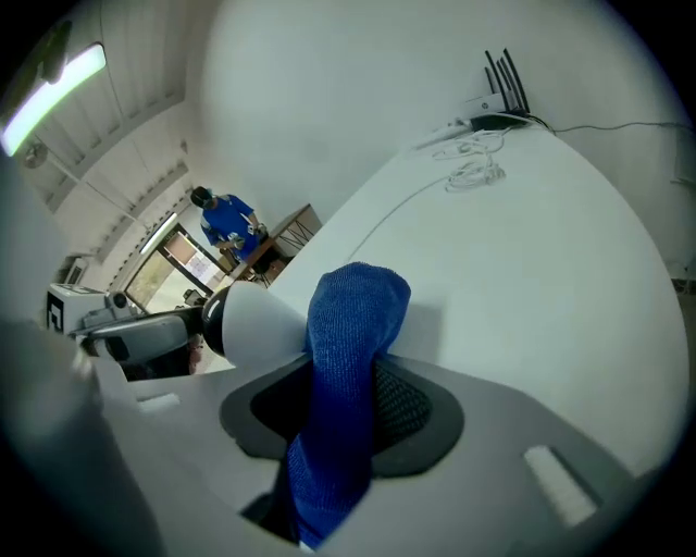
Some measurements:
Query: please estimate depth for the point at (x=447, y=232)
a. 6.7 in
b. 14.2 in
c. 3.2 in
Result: a. 6.7 in
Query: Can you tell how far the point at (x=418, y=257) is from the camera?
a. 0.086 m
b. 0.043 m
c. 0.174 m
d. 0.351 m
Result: c. 0.174 m
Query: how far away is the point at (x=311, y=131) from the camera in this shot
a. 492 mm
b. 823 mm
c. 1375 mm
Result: b. 823 mm
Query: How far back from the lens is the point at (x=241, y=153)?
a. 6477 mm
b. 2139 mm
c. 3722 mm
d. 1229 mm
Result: d. 1229 mm
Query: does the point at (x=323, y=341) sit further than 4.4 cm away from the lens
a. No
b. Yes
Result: b. Yes
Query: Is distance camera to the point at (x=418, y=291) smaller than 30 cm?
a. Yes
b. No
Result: a. Yes
